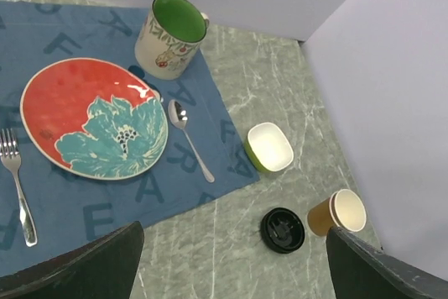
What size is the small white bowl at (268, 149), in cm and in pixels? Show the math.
True size ~ 10.4 cm
Opposite edges: (255, 126), (281, 170)
Size in the image = sqrt((281 - 255)**2 + (170 - 126)**2) = 51 px
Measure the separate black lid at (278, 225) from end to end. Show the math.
True size ~ 8.8 cm
Opposite edges: (270, 212), (295, 250)
Size in the image = sqrt((295 - 270)**2 + (250 - 212)**2) = 45 px
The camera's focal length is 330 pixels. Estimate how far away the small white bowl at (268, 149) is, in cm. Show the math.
Depth = focal length * true size / size in the image = 330 * 10.4 / 51 = 67.3 cm
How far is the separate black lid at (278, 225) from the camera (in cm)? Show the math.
Depth = focal length * true size / size in the image = 330 * 8.8 / 45 = 64.5 cm
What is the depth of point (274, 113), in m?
0.790
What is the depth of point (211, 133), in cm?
65.9
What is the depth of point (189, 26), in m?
0.614
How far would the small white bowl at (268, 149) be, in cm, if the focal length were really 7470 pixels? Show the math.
Depth = focal length * true size / size in the image = 7470 * 10.4 / 51 = 1523.3 cm
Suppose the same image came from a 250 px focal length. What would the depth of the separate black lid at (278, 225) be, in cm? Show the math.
Depth = focal length * true size / size in the image = 250 * 8.8 / 45 = 48.9 cm
